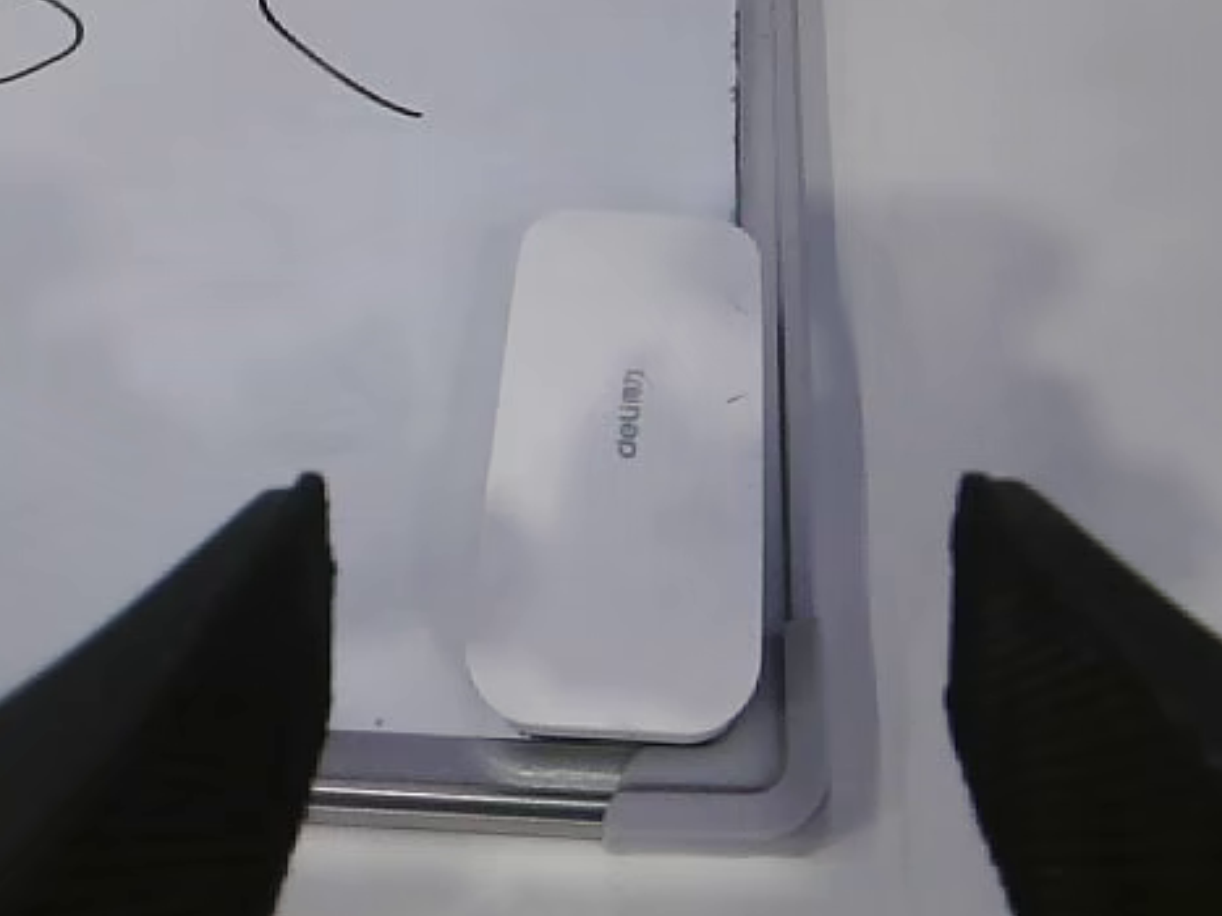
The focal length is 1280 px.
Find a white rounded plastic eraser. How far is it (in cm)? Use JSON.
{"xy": [618, 480], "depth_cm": 28.6}
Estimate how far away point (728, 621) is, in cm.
27.2
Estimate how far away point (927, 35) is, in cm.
42.1
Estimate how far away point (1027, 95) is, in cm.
40.8
